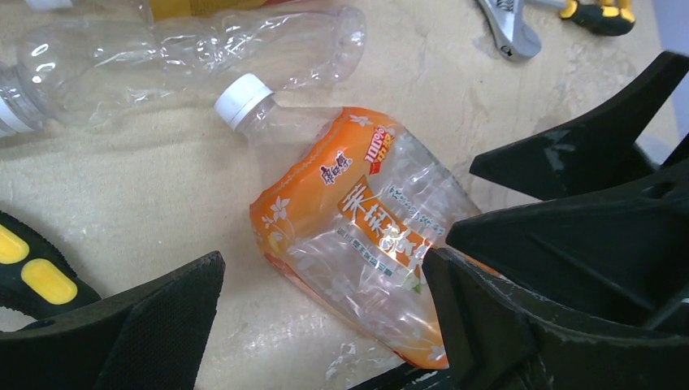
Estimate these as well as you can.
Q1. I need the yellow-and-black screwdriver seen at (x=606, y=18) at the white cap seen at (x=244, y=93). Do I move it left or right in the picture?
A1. left

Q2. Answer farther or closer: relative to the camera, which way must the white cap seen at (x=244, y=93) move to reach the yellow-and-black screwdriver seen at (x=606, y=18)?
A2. farther

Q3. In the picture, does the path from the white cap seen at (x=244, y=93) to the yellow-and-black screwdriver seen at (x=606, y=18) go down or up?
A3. up

